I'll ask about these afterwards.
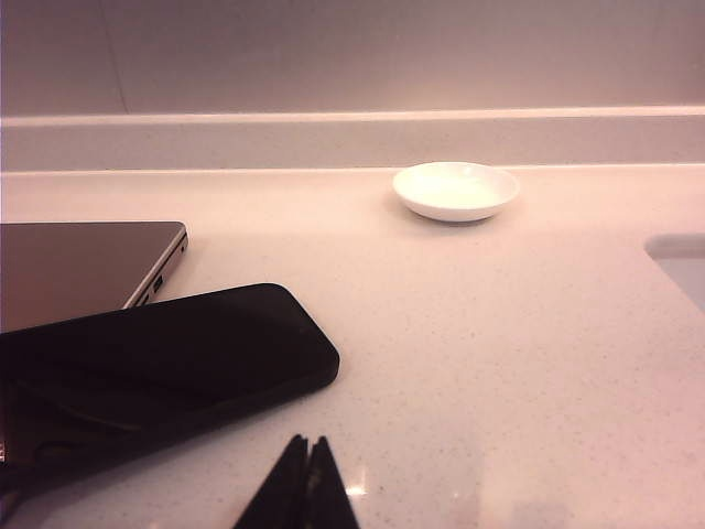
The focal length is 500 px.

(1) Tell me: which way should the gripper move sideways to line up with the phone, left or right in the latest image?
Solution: Left
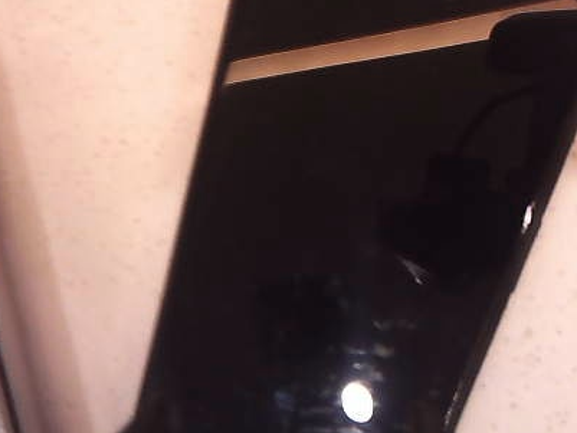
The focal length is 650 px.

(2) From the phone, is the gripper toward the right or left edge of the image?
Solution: Left
